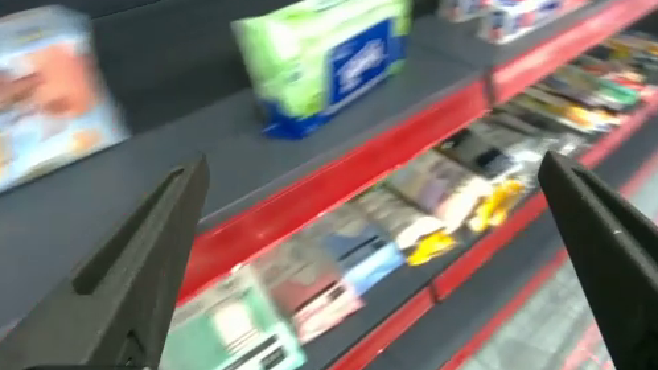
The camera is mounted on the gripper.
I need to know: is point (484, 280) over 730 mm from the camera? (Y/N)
Y
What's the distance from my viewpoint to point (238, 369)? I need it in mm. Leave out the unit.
630
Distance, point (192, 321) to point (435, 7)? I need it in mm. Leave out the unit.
570
